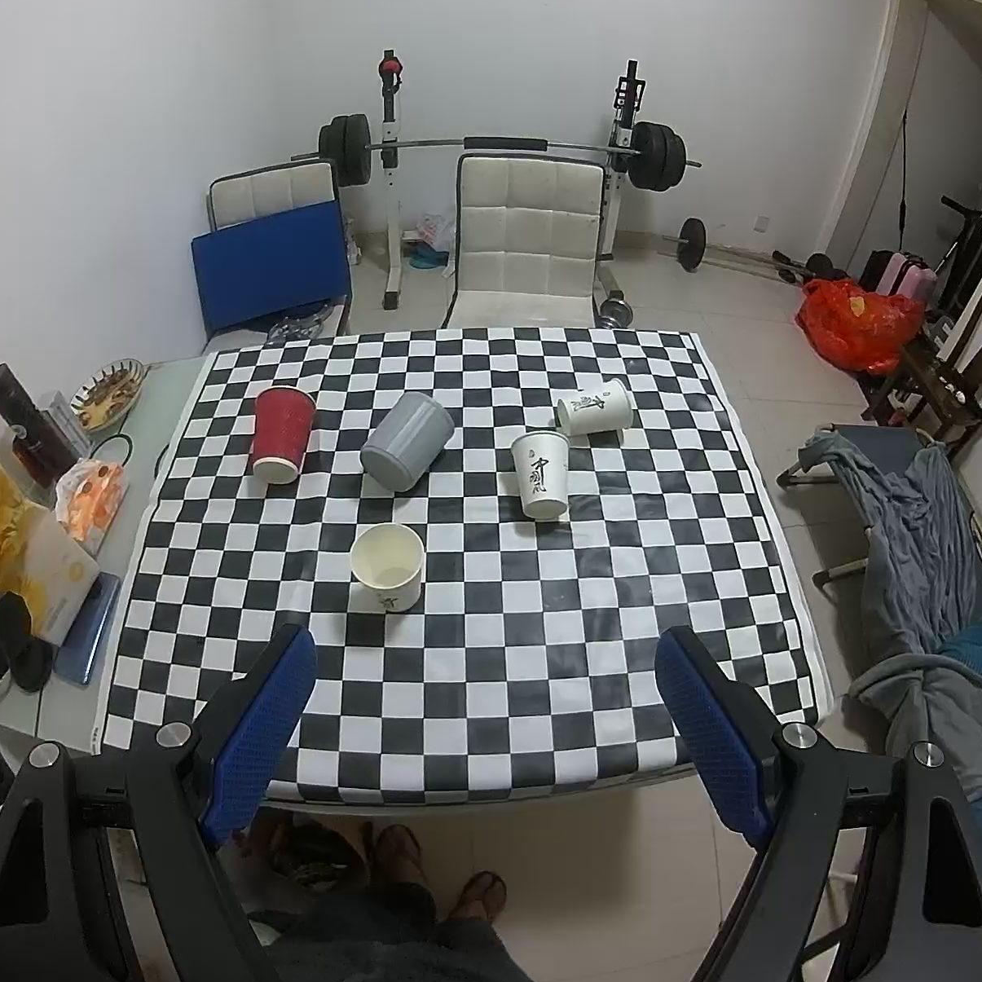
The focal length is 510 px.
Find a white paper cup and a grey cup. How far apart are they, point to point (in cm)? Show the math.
White paper cup: at (386, 555), depth ≈ 50.2 cm
Grey cup: at (404, 445), depth ≈ 59.3 cm
Gap across the image ≈ 12.0 cm
Depth gap = 59.3 - 50.2 = 9.1 cm
Distance = sqrt(gap across the image^2 + depth gap^2) = sqrt(12.0^2 + 9.1^2) = 15.1 cm
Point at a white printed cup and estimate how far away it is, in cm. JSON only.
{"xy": [603, 408], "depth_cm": 65.9}
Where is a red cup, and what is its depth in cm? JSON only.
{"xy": [282, 411], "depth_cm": 62.4}
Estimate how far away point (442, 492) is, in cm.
64.4
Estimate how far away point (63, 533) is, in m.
0.477
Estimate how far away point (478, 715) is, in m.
0.489
